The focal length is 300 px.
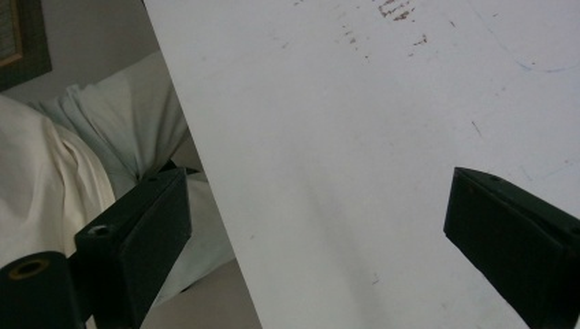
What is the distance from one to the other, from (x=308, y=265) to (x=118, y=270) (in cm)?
20.6

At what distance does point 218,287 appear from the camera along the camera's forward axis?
86.0 cm

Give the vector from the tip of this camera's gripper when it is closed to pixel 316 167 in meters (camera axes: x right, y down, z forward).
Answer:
(0.016, -0.003, 0.156)

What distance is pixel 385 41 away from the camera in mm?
289

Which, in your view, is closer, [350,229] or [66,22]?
[350,229]

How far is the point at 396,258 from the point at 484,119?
0.470ft

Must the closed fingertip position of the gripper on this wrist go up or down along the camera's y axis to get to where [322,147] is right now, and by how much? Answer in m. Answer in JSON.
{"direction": "up", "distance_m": 0.022}

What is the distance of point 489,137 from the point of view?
0.253m

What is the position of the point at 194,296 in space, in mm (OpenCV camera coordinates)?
(-275, 386, 862)

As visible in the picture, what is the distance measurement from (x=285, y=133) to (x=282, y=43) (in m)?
0.099

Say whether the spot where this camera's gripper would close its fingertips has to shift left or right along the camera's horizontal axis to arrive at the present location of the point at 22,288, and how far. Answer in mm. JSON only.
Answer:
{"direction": "left", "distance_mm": 56}

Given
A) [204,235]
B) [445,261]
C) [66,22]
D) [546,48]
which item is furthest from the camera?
[66,22]

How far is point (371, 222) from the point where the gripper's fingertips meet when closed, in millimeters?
156

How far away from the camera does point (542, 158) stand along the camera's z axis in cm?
24.3

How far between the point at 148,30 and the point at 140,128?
80.9cm

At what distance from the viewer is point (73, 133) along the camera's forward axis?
1.361 ft

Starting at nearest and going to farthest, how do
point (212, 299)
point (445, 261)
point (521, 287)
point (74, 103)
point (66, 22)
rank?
point (521, 287) → point (445, 261) → point (74, 103) → point (212, 299) → point (66, 22)

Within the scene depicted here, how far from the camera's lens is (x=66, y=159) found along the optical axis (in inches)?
15.23

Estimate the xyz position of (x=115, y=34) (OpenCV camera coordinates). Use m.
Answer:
(-0.653, -0.484, 1.109)

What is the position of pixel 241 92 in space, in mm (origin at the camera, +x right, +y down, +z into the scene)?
(-48, -71, 297)

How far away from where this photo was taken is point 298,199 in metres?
0.263

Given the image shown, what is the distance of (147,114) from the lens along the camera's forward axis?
1.535 feet

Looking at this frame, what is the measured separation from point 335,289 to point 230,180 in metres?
0.132

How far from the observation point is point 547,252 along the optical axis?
6.2cm

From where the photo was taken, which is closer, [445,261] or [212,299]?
[445,261]

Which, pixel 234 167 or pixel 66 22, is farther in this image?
pixel 66 22

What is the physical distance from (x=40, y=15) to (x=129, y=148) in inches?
46.74
